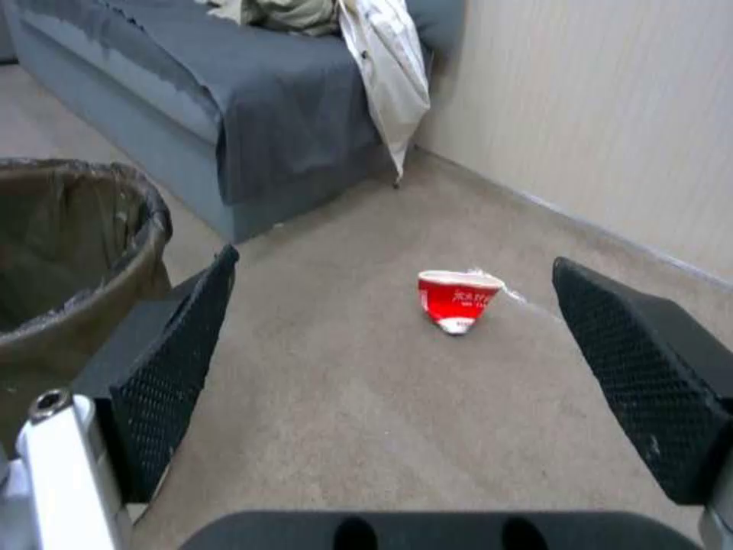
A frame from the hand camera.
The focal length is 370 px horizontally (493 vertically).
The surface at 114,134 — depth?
1.061 metres or so.

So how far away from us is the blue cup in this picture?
I'd need a view that shows the blue cup, and this one doesn't.

